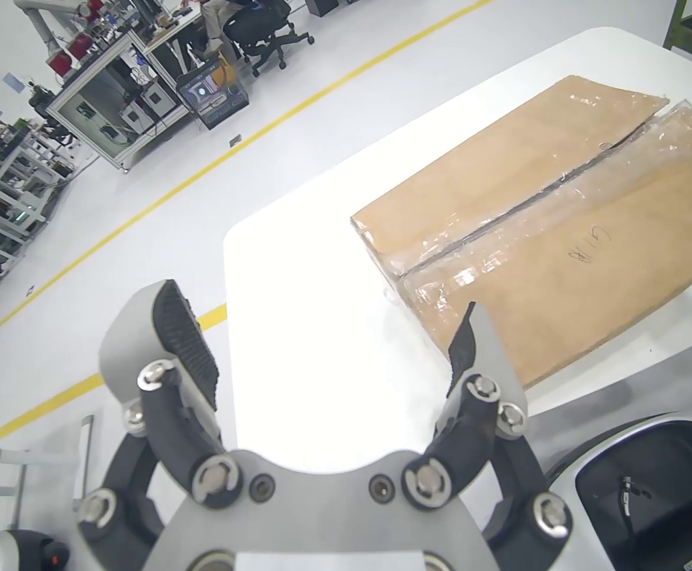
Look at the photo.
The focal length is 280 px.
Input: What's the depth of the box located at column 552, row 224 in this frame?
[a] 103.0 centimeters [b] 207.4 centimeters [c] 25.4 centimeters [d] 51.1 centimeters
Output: c
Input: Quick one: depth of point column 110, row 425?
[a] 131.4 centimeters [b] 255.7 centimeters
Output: a
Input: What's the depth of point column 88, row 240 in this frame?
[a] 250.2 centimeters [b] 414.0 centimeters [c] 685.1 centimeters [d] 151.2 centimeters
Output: a
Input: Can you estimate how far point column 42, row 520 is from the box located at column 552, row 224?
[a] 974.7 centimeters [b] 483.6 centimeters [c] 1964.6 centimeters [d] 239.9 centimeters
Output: d
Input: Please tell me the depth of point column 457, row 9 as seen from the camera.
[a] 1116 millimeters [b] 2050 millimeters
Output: b
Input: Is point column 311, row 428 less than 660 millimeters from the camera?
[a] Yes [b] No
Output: a
